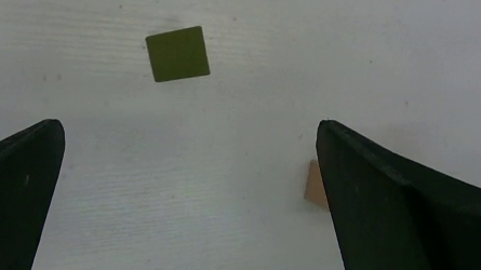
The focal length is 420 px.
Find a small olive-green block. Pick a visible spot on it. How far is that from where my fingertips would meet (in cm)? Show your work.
Where the fingertips would meet: pixel (185, 148), depth ≈ 14.8 cm
Small olive-green block: pixel (176, 51), depth ≈ 25.3 cm
Ahead = object depth - fingertip depth = 25.3 - 14.8 = 10.5 cm
Right of the fingertips ≈ -1.1 cm
Down from the fingertips ≈ -4.1 cm
Total distance = √(ahead² + right² + down²) = √(10.5² + (-1.1)² + (-4.1)²) = 11.3 cm
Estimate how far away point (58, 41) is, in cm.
24.2
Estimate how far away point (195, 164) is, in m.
0.27
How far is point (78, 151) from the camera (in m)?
0.25
